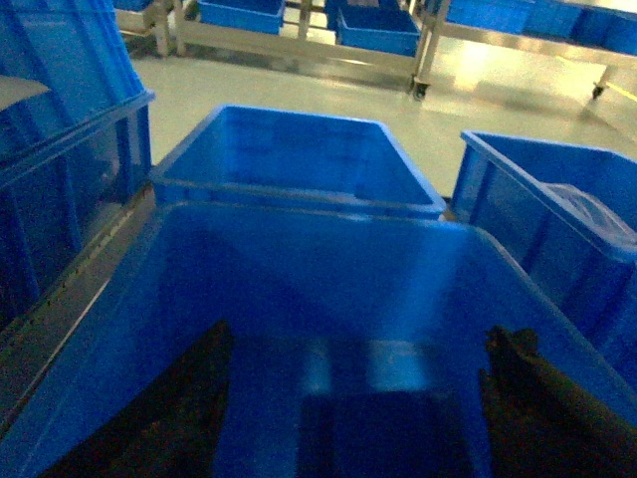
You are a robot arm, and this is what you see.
Check if pixel (170,203) is closer to camera than pixel (560,420). (Y/N)
N
Which one is closer up, pixel (297,349) or pixel (496,443)?
pixel (496,443)
Need to know if pixel (117,122) is further from the camera than pixel (342,216). (Y/N)
Y
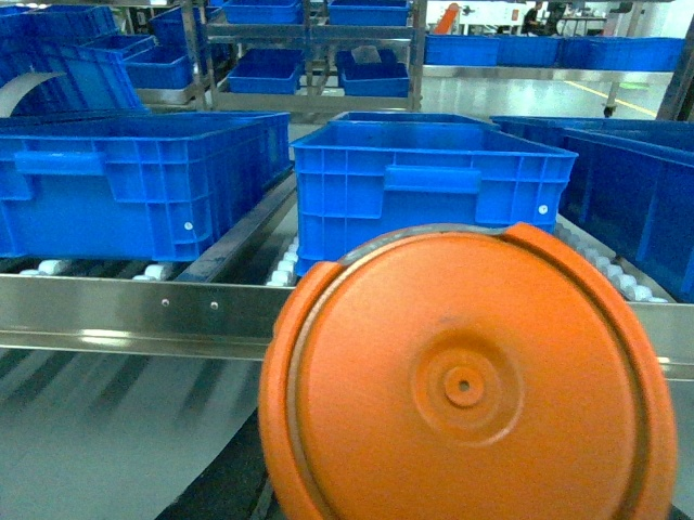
Check if the orange cap at (472,384) is closer to camera than pixel (595,166). (Y/N)
Y
Which one is closer up, pixel (450,217) or pixel (85,101)?
pixel (450,217)
Need to know if pixel (114,154) is further from the camera than pixel (3,54). (Y/N)
N
